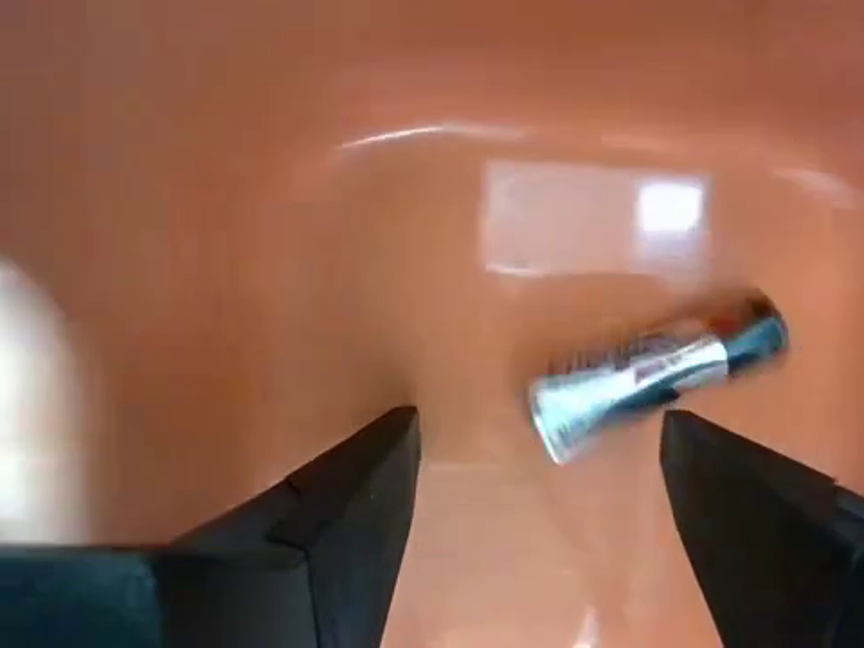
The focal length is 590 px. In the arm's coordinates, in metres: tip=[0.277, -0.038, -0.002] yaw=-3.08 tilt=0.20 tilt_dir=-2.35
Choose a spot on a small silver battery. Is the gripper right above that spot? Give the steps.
Small silver battery: at (627, 378)
Where the gripper would land: (526, 396)
Error right in the image ≈ 0.021 m
Error up in the image ≈ 0.005 m
Image right, in the arm's axes = (cos(yaw), sin(yaw)) = (cos(-3.08), sin(-3.08)) = (-0.998, -0.062)
Image up, in the arm's axes = (-sin(yaw), cos(yaw)) = (0.062, -0.998)
Move = error right × image right + error up × image up = 0.021 × (-0.998, -0.062) + 0.005 × (0.062, -0.998) = (-0.021, -0.006) m
New position = tip + move = (0.277, -0.038) + (-0.021, -0.006) = (0.256, -0.044) m
Distance to move = √((-0.021)² + (-0.006)²) = 0.022 m
Lined up (within 0.02 m)? 0.022 ≥ 0.02, so no
